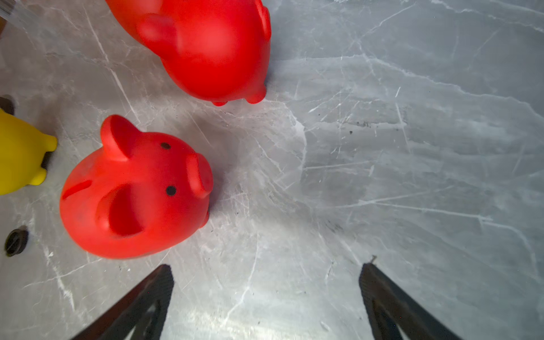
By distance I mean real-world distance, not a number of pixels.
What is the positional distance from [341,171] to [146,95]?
0.292 metres

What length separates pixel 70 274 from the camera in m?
0.247

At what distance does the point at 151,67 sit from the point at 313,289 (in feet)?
1.172

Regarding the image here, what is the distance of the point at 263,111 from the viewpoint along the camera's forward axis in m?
0.232

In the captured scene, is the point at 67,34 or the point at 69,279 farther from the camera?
the point at 67,34

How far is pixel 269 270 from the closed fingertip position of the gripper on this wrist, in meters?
0.105

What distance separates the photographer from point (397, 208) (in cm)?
17.5

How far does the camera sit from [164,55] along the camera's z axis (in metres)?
0.167

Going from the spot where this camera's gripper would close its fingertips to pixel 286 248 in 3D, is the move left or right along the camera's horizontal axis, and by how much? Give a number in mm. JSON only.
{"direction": "right", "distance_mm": 20}

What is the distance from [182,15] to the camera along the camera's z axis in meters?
0.155

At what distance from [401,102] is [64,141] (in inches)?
18.91

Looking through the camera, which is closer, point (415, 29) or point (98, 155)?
point (98, 155)

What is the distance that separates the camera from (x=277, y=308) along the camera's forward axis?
0.180 metres

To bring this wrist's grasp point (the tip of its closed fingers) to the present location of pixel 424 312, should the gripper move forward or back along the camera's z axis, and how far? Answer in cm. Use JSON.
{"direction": "back", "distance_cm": 3.1}

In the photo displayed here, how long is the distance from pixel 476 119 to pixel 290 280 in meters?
0.223

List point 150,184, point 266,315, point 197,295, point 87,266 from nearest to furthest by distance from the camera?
point 150,184
point 266,315
point 197,295
point 87,266

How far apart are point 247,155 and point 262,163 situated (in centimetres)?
2.1

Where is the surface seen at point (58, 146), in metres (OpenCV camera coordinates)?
(-0.339, -0.029, 0.311)

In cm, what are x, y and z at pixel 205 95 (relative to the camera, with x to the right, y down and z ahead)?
(-6.3, -6.8, 19.8)

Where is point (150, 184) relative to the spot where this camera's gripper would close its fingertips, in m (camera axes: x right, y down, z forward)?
(-0.084, -0.038, 0.043)

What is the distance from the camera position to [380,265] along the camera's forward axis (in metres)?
0.168

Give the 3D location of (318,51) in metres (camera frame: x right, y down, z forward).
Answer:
(0.064, -0.130, 0.233)

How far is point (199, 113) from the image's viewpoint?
255 millimetres

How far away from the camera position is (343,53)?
22.4 cm

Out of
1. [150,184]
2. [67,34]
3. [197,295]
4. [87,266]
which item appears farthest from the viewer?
[67,34]

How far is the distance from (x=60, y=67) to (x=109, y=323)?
0.505 meters
